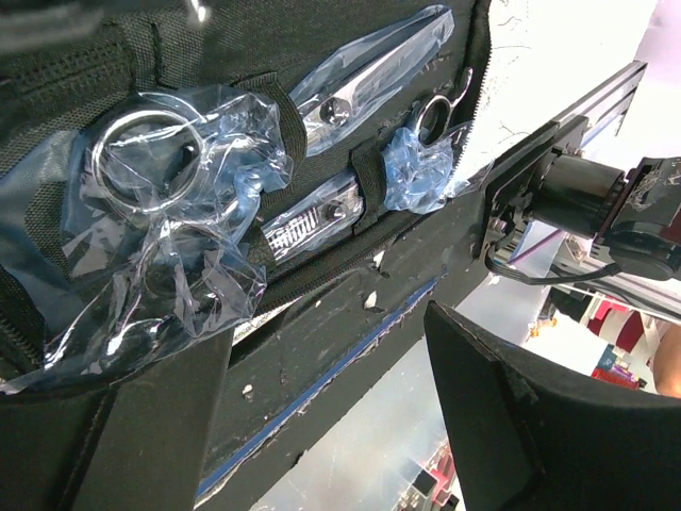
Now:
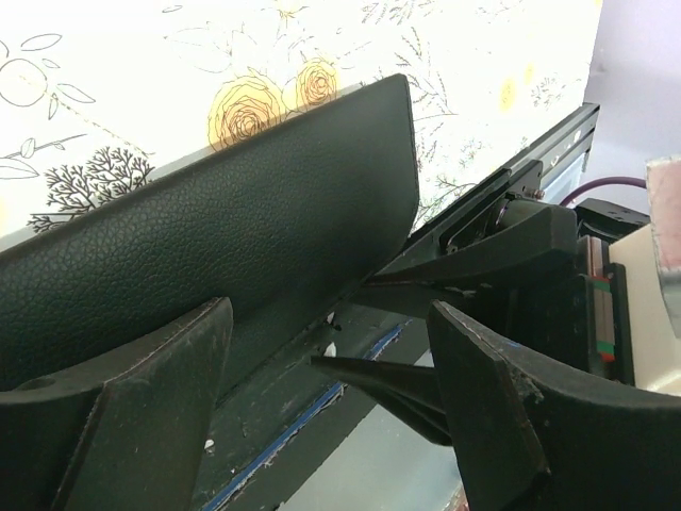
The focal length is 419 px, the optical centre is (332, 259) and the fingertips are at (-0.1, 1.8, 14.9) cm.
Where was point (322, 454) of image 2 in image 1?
[348, 403]
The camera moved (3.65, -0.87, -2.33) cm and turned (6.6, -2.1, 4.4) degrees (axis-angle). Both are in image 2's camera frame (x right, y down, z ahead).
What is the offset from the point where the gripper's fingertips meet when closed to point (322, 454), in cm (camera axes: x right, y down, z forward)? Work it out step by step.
Match in image 1: (348, 403)
Lens distortion: small
With the camera's turn undone = (348, 403) rotated by (-6.6, 2.1, -4.4) degrees = (378, 457)
Parallax in x = 378 − 322 = 56 px
Pixels from centre = 378 − 332 = 46 px
Depth = (focal length × move right − pixels from centre × move ahead) ÷ parallax = (419 × 3.65 − 46 × (-2.33)) ÷ 56 = (1529.35 − (-107.18)) ÷ 56 = 1636.53 ÷ 56 = 29.2 cm
Right of the camera = (x − centre x) × depth ÷ focal length = (322 − 332) × 29.2 ÷ 419 = -0.7 cm
Down from the camera = (y − centre y) × depth ÷ focal length = (454 − 259) × 29.2 ÷ 419 = 13.6 cm
From the fingertips = (right, down, depth) − fingertips = (-0.7, 13.6, 29.2) − (-0.1, 1.8, 14.9) = (-0.6, 11.8, 14.3) cm
Would closing now pinch that exact spot? no
